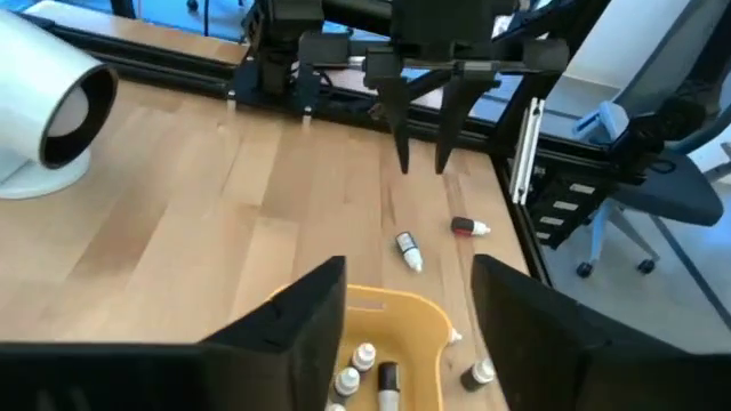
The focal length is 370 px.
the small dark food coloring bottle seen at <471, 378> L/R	right
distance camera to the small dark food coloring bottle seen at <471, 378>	33 centimeters
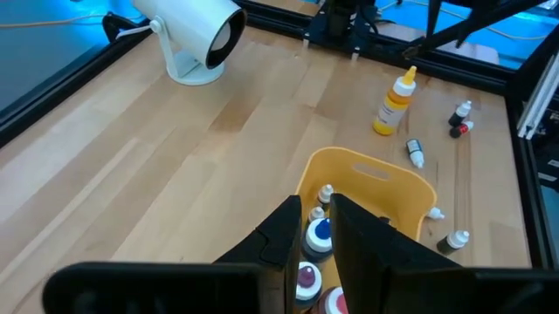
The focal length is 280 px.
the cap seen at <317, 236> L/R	right
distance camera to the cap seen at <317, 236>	25 centimeters
